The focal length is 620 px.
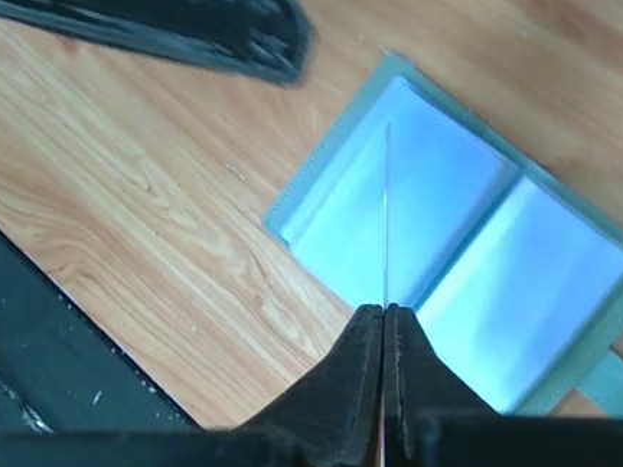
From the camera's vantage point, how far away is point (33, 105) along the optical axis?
1.232 ft

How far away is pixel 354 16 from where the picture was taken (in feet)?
0.98

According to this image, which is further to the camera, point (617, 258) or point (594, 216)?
point (594, 216)

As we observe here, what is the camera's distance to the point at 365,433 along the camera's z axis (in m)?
0.08

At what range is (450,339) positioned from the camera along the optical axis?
0.863 ft

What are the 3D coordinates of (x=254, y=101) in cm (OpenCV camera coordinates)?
(-2.8, -6.6, 31.9)

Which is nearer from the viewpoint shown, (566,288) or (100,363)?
(566,288)

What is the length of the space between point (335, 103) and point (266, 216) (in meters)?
0.07

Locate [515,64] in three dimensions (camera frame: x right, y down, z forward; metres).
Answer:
(0.091, -0.075, 0.268)

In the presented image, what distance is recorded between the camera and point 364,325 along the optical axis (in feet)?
0.41

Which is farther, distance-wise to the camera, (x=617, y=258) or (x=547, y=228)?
(x=547, y=228)

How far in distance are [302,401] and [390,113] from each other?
8.29 inches

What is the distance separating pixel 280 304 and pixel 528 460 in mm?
283

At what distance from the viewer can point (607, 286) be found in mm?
223

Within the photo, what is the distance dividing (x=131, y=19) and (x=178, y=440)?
0.284 ft

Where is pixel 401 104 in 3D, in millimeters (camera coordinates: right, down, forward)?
(41, -58, 277)

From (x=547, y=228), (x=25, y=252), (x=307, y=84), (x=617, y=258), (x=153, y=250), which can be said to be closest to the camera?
(x=617, y=258)

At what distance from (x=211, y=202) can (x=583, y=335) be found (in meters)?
0.19

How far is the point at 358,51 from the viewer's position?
11.71 inches

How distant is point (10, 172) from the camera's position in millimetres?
382

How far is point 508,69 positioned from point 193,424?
9.32 inches

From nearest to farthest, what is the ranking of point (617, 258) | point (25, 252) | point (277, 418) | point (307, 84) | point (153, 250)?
1. point (277, 418)
2. point (617, 258)
3. point (307, 84)
4. point (153, 250)
5. point (25, 252)

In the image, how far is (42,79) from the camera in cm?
37.3
